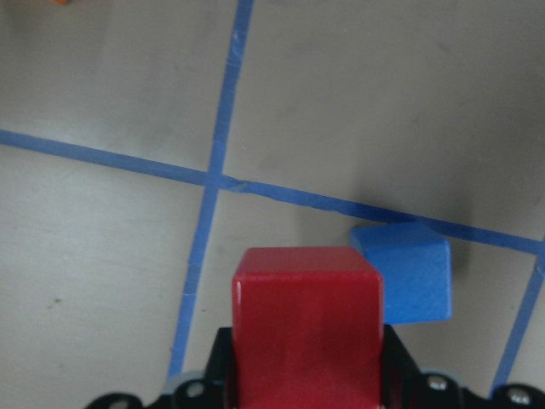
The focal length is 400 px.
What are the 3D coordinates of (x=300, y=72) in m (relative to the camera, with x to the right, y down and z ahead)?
(0.017, -0.086, 0.257)

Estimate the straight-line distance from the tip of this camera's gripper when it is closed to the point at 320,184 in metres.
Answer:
0.132

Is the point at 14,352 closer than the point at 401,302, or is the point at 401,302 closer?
the point at 401,302

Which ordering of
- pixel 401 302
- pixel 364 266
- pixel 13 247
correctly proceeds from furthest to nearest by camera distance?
pixel 13 247 → pixel 401 302 → pixel 364 266

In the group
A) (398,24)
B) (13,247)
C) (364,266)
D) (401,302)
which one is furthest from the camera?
(13,247)

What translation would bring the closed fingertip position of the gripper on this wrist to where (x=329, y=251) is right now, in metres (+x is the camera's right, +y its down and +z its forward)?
(0.011, -0.038, 0.004)

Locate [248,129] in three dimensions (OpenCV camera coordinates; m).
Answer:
(-0.017, -0.050, 0.264)

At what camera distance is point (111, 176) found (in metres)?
0.270

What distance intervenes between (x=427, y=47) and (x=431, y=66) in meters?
0.012

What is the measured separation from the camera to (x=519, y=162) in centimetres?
26.6

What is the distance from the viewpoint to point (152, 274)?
0.282 m

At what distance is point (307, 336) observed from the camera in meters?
0.131

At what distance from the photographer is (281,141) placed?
26.5 centimetres

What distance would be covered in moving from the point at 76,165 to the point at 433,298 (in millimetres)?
244

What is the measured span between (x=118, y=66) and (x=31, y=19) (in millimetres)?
63

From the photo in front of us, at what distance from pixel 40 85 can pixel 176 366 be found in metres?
0.218

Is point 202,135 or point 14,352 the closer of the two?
point 202,135

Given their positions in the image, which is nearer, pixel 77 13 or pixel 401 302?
pixel 401 302

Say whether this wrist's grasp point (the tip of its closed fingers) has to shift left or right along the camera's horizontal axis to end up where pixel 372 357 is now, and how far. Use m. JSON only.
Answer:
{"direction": "right", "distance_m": 0.021}

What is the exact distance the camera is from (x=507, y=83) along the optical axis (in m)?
0.257

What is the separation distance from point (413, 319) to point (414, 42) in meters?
0.173

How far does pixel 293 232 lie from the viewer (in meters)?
0.276

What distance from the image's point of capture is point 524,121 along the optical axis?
0.261 m

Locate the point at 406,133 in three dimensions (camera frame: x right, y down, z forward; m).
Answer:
(0.088, -0.047, 0.263)

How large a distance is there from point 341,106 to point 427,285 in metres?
0.124

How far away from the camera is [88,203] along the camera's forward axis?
0.274 metres

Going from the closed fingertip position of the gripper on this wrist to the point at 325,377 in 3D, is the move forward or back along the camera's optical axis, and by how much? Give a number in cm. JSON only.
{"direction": "back", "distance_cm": 2.9}
